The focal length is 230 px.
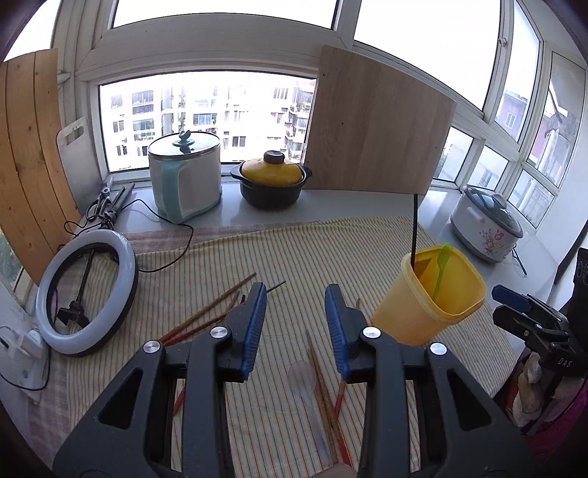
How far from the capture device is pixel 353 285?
1.310ft

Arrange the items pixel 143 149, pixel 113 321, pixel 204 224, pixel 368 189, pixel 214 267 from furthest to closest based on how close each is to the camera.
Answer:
pixel 368 189 > pixel 143 149 > pixel 204 224 > pixel 214 267 > pixel 113 321

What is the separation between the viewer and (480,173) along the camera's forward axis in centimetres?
107.7

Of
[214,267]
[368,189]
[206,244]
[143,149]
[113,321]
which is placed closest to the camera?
[113,321]

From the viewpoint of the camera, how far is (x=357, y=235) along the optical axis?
513 millimetres

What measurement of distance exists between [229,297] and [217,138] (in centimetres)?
35.0

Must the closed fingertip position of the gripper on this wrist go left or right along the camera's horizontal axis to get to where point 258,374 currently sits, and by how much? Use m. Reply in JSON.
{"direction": "left", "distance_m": 0.047}

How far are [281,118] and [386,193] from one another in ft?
1.413

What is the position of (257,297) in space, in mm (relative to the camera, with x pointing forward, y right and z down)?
(106, -18, 31)

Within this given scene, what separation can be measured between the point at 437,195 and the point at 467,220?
14.21 inches

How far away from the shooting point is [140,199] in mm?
485

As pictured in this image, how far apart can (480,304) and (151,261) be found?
525 millimetres

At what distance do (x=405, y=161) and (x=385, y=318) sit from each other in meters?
0.592

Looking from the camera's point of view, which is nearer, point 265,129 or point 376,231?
point 376,231

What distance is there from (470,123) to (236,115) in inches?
38.50

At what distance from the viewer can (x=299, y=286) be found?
0.377 m

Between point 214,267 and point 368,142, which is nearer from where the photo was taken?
point 214,267

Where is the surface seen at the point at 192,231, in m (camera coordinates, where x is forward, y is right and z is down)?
(0.432, -0.210, -0.002)

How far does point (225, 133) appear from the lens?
1.921 ft

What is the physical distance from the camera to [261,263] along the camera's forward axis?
1.319ft

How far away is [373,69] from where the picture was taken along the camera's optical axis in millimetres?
466

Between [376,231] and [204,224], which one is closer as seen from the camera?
[204,224]

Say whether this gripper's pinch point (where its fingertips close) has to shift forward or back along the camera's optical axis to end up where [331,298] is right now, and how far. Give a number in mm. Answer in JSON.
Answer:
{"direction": "back", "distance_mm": 27}

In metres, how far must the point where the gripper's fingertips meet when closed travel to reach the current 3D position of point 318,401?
0.212

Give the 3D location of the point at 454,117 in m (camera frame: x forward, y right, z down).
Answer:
(0.666, 0.651, -0.469)

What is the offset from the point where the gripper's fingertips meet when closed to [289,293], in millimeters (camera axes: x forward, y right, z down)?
(233, -8, 64)

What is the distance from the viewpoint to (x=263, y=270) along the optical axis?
0.391 meters
